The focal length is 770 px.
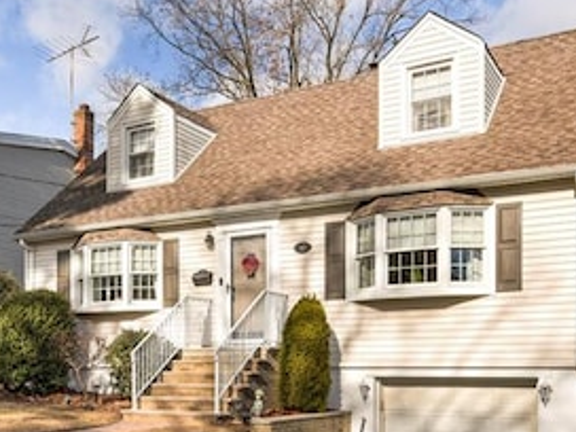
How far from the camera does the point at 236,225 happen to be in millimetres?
14736

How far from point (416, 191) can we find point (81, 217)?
301 inches

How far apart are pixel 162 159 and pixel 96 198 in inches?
74.0

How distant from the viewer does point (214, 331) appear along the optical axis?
48.4 ft

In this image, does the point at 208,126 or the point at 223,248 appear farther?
the point at 208,126

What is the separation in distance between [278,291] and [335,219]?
1.73 m

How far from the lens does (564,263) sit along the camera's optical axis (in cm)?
1168

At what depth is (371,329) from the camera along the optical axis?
43.3ft

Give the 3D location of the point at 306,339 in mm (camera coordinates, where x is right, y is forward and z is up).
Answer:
(291, 12768, -2068)

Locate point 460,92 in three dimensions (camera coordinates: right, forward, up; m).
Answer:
(2.98, 13.74, 2.14)

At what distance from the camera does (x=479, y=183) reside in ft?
40.2

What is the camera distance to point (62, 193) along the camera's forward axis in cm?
1870

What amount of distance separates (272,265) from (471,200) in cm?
399

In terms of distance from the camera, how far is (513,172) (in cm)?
1193

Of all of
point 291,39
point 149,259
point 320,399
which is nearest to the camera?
point 320,399

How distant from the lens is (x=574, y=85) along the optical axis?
13614 millimetres

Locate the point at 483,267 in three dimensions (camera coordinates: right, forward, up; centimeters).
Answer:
(305, 1219, -82)

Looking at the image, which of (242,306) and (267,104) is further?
(267,104)

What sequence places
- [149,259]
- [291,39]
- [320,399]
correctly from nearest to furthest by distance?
1. [320,399]
2. [149,259]
3. [291,39]

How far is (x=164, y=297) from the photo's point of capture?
50.0ft

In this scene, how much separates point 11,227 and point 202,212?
9692 mm

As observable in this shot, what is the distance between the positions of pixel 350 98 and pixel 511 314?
6.49 meters
